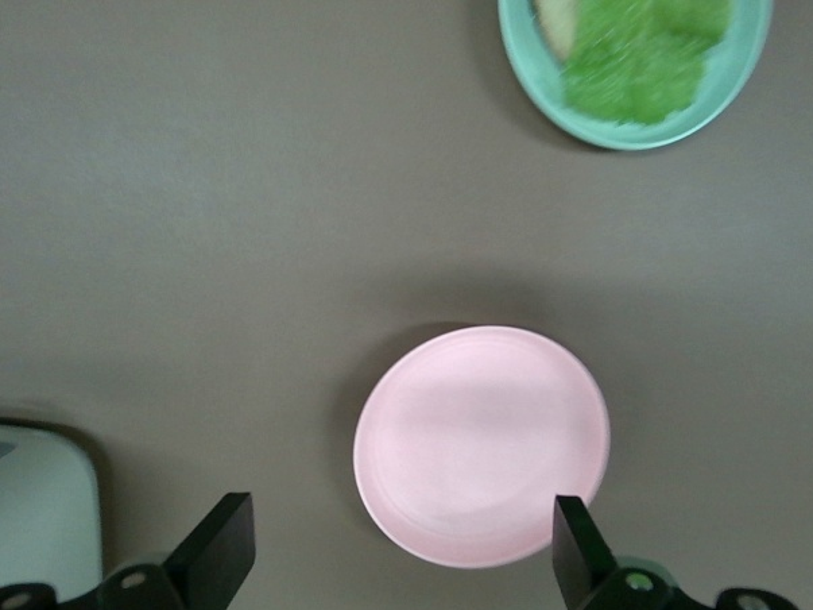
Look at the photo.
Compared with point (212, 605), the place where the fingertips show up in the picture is higher.
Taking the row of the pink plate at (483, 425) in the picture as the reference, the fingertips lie below it.
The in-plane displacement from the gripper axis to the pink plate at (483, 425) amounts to 48 mm to the right and 37 mm down.
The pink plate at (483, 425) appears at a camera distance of 420 mm.
